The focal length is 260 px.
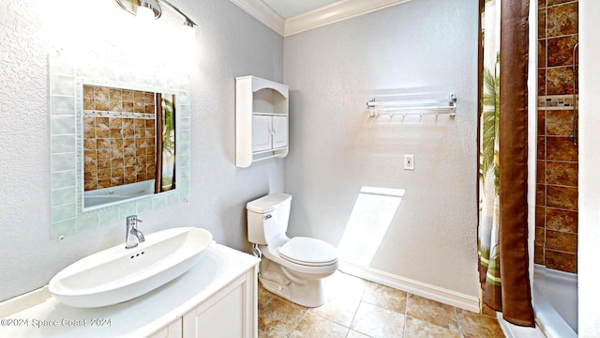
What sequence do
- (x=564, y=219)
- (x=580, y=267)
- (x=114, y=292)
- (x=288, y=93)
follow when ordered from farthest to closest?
(x=288, y=93)
(x=564, y=219)
(x=114, y=292)
(x=580, y=267)

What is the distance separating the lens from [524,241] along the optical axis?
1055 millimetres

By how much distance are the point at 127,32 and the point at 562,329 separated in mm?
2483

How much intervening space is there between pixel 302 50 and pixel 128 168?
1.81 meters

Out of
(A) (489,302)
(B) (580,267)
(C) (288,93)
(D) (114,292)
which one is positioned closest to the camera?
(B) (580,267)

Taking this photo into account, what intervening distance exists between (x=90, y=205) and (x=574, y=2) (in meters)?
3.00

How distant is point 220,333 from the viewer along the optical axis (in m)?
1.19

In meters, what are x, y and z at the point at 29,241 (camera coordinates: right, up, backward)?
(-1.09, -0.29, -1.04)

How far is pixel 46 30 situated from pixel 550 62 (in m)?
2.77

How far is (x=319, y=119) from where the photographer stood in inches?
94.8

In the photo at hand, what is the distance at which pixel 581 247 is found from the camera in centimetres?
68

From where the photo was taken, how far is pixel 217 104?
1839 mm

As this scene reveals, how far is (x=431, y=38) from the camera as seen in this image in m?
1.90

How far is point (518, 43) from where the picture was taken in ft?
3.44

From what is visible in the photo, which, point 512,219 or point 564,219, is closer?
point 512,219

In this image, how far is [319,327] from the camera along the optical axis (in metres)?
1.75

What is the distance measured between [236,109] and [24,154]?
120 centimetres

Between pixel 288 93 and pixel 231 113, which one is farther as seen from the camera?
pixel 288 93

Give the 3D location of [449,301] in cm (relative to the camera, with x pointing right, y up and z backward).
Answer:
(113, -100, -196)

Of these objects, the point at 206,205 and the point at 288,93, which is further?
the point at 288,93

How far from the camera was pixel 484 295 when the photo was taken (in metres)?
1.28

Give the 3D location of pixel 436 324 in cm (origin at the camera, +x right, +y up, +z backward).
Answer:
(92, -105, -175)

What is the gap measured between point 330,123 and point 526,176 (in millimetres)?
1517
